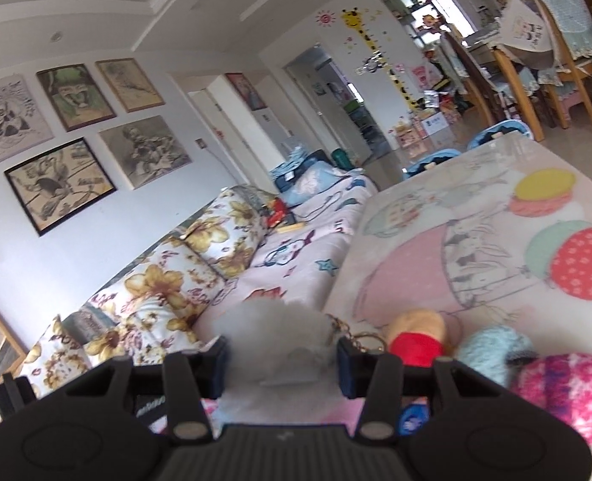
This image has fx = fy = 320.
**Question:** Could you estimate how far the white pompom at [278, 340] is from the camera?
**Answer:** about 0.11 metres

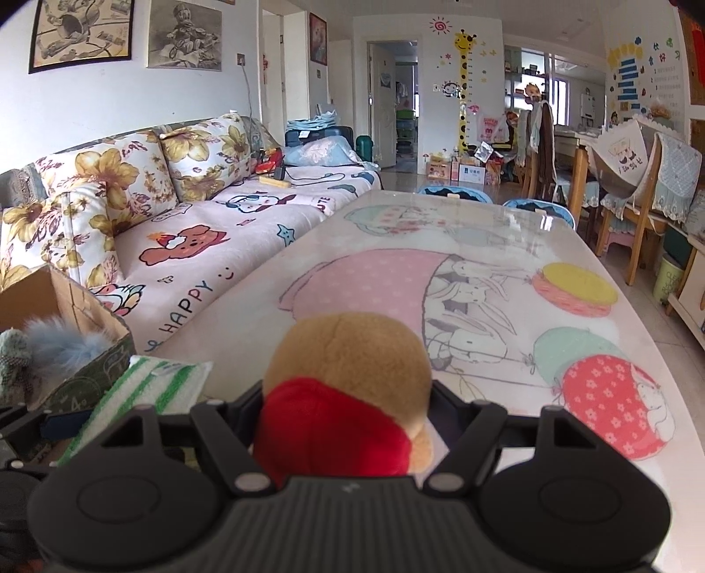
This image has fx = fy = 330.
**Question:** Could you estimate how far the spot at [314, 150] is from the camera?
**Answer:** about 1.58 metres

